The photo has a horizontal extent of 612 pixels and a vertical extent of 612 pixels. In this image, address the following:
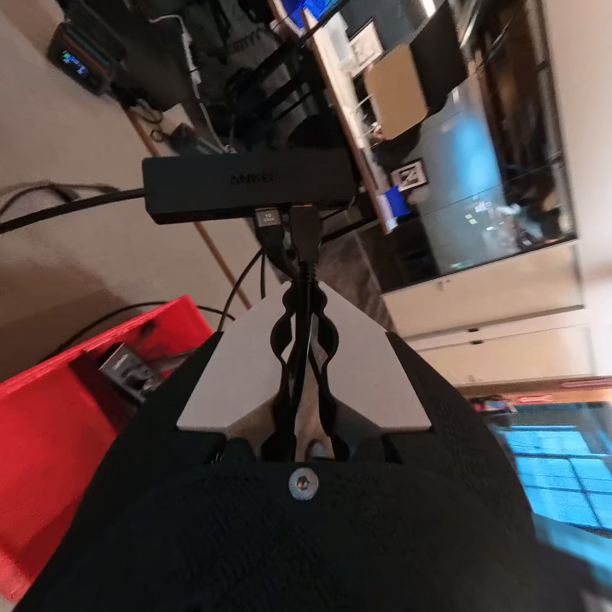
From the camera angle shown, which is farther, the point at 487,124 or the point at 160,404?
the point at 487,124

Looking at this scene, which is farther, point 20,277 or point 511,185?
point 511,185

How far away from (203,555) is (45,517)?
1.395 feet

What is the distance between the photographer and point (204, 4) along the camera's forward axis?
2.027 meters

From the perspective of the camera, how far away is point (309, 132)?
1.835 metres

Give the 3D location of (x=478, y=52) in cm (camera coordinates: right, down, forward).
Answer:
(180.1, -264.3, 268.0)

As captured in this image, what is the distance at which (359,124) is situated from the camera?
1.629 metres

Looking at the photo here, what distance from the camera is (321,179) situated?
0.445ft

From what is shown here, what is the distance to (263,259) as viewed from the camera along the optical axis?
0.729 metres

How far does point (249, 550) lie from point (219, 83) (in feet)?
8.791

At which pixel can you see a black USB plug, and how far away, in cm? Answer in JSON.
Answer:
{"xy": [304, 231], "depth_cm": 13.6}

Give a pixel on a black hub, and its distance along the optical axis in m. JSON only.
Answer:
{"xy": [245, 185], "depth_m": 0.128}

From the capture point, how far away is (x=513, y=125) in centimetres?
282.8

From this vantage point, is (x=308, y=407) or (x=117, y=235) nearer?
(x=117, y=235)

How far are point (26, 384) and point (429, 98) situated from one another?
172.5 cm

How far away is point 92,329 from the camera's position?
37.4 centimetres

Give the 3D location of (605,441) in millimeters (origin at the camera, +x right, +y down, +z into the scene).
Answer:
(4339, 1972, 3724)

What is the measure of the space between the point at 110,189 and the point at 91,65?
0.196 metres

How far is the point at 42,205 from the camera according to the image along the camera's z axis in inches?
14.30
